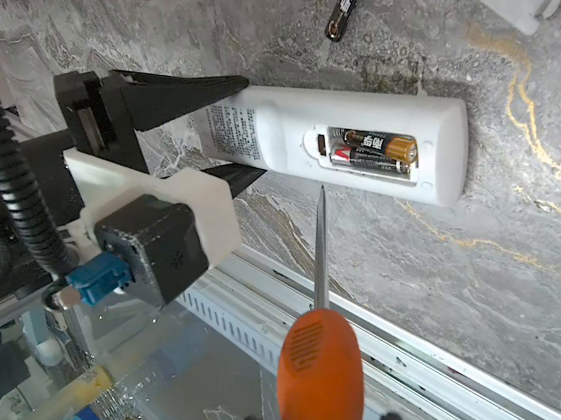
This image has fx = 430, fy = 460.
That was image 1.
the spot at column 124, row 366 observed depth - 76.5 centimeters
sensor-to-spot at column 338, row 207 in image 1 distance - 27.2 centimeters
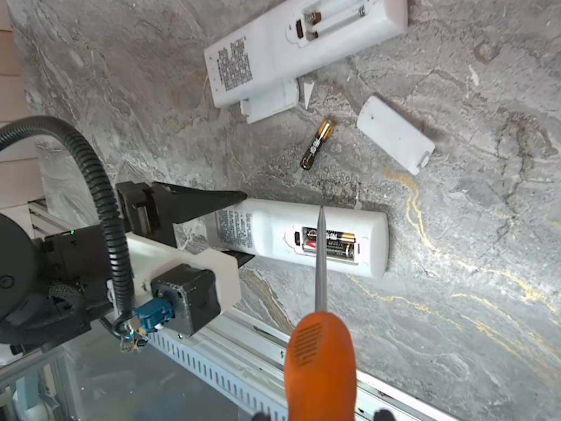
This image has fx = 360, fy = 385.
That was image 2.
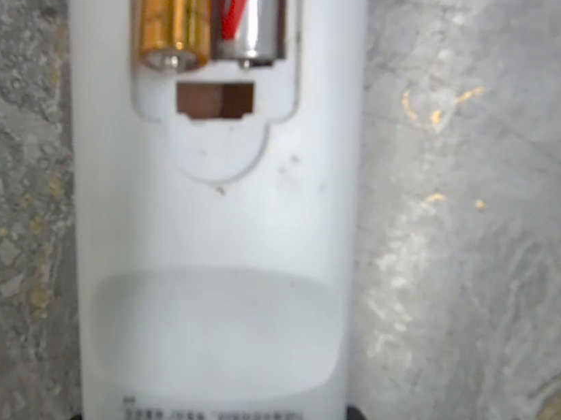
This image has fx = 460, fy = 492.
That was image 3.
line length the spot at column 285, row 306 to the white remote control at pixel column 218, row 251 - 1.4 centimeters
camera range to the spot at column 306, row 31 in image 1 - 23.4 centimeters
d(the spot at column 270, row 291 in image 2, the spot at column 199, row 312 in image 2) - 16.3 centimeters
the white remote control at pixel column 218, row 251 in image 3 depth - 7.3 centimeters
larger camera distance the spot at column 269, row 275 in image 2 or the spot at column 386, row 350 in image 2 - The spot at column 269, row 275 in image 2
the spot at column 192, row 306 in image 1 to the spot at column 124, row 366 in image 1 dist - 36.7 centimeters
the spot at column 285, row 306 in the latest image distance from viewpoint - 7.6 centimeters
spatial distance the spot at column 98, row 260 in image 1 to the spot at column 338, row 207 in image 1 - 15.1 centimeters
